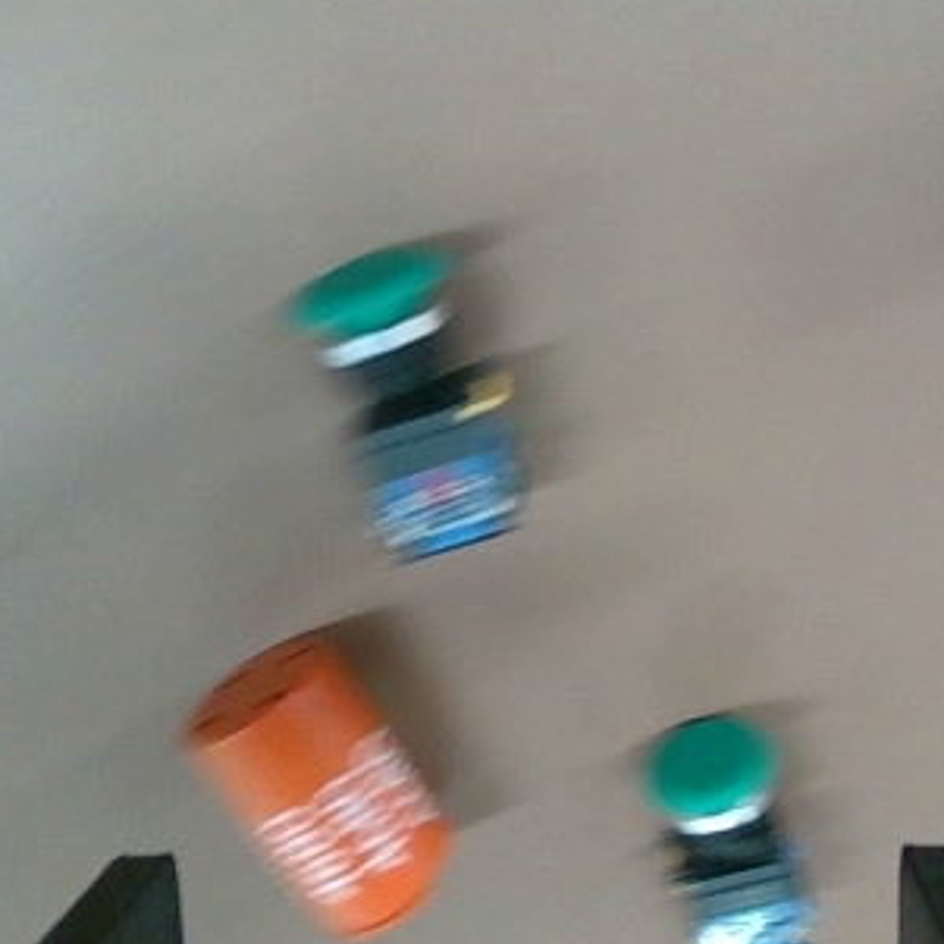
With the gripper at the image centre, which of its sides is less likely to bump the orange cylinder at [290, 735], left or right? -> Right
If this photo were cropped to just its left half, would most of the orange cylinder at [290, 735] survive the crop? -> Yes
